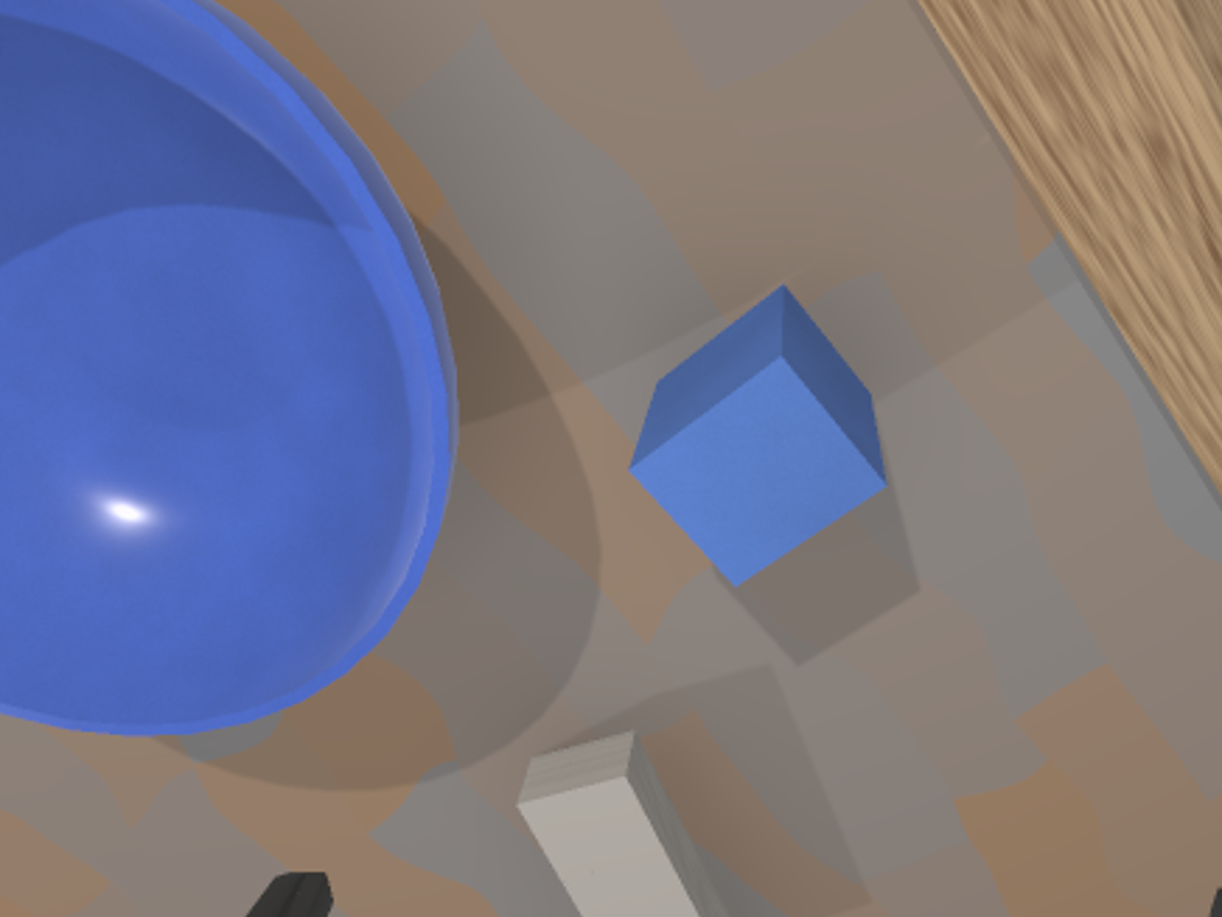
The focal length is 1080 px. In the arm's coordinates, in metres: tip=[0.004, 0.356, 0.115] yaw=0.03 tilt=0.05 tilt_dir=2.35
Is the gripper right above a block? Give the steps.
Block: pixel (760, 438)
Spot straight below the gripper: (777, 502)
Error right in the picture: about -0.004 m
Error up in the picture: about 0.013 m
Picture right, in the arm's axes = (cos(yaw), sin(yaw)) = (cos(0.03), sin(0.03)) = (1.000, 0.030)
Picture up, in the arm's axes = (-sin(yaw), cos(yaw)) = (-0.030, 1.000)
Move = error right * picture right + error up * picture up = -0.004 * (1.000, 0.030) + 0.013 * (-0.030, 1.000) = (-0.004, 0.013) m
New position = tip + move = (0.004, 0.356) + (-0.004, 0.013) = (0.000, 0.369) m
Distance to move = sqrt((-0.004)^2 + 0.013^2) = 0.014 m
Lined up (within 0.02 m)? 0.014 < 0.02, so yes
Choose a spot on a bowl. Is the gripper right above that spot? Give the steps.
Bowl: pixel (102, 335)
Spot straight below the gripper: (777, 502)
Error right in the picture: about -0.164 m
Error up in the picture: about 0.017 m
Picture right, in the arm's axes = (cos(yaw), sin(yaw)) = (cos(0.03), sin(0.03)) = (1.000, 0.030)
Picture up, in the arm's axes = (-sin(yaw), cos(yaw)) = (-0.030, 1.000)
Move = error right * picture right + error up * picture up = -0.164 * (1.000, 0.030) + 0.017 * (-0.030, 1.000) = (-0.165, 0.012) m
New position = tip + move = (0.004, 0.356) + (-0.165, 0.012) = (-0.161, 0.368) m
Distance to move = sqrt((-0.165)^2 + 0.012^2) = 0.165 m
Lined up (within 0.02 m)? 0.165 >= 0.02, so no
